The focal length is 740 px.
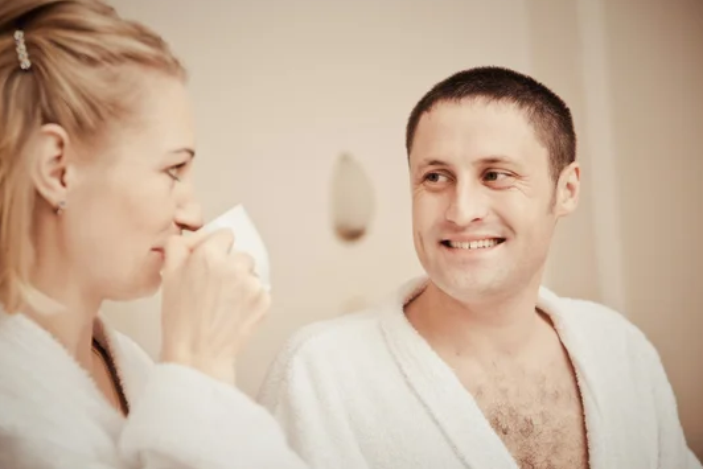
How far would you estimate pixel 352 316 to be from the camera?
1.09m

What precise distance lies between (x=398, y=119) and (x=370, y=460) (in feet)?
1.61

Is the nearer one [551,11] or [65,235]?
[65,235]

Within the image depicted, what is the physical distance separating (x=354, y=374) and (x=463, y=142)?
361 mm

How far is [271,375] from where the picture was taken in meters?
1.04

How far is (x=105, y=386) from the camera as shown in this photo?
92cm

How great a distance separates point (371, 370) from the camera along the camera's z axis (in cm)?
105

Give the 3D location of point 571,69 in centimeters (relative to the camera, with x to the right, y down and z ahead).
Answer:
(35, -26, 116)

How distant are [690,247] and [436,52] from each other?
522mm

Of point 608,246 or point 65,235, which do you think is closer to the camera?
point 65,235

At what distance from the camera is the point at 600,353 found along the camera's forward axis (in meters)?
1.16

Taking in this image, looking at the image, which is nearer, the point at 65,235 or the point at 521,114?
the point at 65,235

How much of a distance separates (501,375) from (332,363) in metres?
0.25

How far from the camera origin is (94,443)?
81 cm

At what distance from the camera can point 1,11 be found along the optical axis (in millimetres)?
827

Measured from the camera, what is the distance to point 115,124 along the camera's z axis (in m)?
0.84

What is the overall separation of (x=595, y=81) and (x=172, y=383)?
0.80 m

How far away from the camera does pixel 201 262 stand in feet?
2.80

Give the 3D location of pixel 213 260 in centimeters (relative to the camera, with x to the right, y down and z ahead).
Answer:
(-16, 3, 85)

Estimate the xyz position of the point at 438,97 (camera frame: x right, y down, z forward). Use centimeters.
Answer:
(12, -20, 106)

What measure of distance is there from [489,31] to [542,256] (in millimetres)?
352
